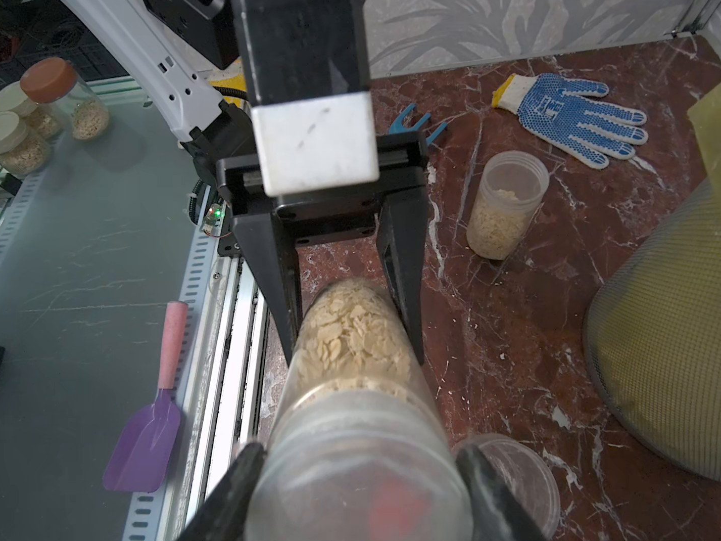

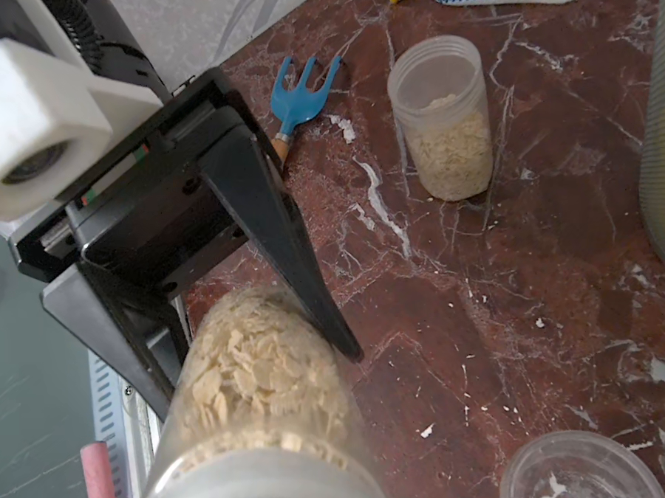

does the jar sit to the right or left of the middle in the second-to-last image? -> Left
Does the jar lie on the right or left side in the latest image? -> Right
